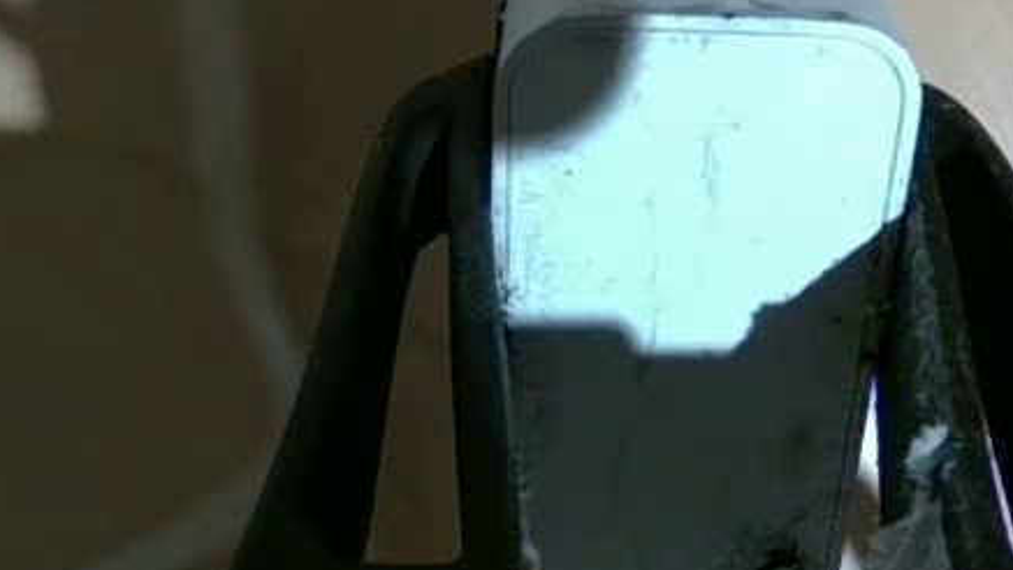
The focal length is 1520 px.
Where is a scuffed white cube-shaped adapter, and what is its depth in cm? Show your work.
Position in the image: (703, 70)
Edges: (498, 219), (894, 232)
Size in the image = sqrt((894 - 498)^2 + (232 - 219)^2) = 396 px
Physical size ≈ 2.8 cm
Distance from the camera = focal length * physical size / size in the image = 1520 * 2.8 / 396 = 10.7 cm
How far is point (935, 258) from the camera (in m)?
0.10
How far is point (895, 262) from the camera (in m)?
0.11
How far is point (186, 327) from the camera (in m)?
0.21
